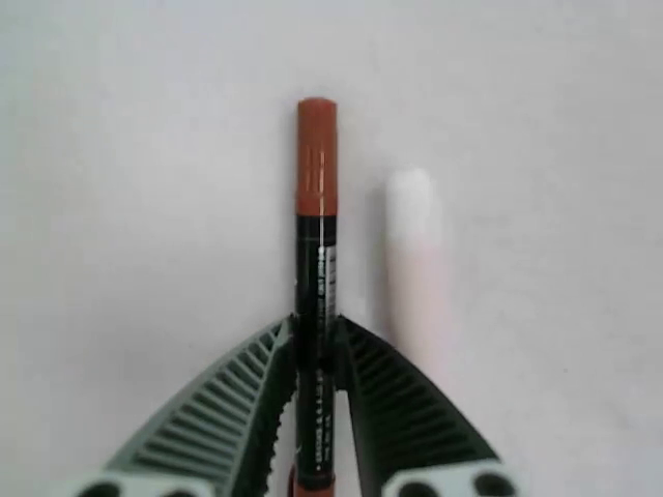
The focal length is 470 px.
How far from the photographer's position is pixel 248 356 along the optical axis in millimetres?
110

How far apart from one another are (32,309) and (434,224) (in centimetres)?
12.7

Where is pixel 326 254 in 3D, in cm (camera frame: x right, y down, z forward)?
(-0.2, 0.1, 12.7)

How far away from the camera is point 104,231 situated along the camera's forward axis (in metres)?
0.14

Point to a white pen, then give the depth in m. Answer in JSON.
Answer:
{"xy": [411, 237], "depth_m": 0.131}

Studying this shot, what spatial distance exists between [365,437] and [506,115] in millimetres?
86

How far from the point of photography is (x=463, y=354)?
0.14 metres

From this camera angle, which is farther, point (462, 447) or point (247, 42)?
point (247, 42)

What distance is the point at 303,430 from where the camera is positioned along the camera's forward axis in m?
0.13

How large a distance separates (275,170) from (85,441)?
117mm

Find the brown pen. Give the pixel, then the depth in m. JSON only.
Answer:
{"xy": [315, 155], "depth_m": 0.124}

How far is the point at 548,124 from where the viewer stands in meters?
0.12

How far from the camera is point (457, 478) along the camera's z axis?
0.08m

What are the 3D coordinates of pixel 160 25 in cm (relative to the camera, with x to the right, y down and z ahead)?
(-4.6, -6.0, 12.4)

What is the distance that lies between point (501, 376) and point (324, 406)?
0.06m

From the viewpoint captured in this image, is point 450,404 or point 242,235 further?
point 242,235

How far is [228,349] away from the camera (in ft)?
0.48

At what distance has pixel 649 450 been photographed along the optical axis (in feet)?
0.48
